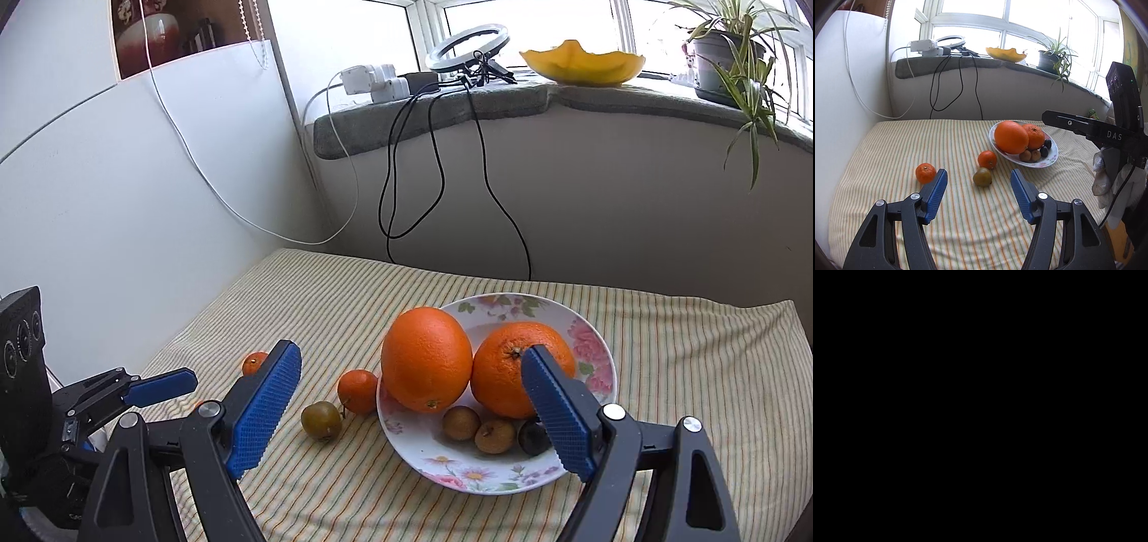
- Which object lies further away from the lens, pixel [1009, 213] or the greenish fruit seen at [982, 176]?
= greenish fruit seen at [982, 176]
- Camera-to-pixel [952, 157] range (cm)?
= 26.5
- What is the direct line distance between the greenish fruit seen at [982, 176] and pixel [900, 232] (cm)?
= 16.6
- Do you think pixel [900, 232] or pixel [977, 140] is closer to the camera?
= pixel [900, 232]
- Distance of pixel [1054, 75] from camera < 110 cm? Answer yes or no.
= Yes
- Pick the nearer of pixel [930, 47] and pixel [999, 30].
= pixel [930, 47]
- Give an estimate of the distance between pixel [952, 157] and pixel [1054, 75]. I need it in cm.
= 59.8
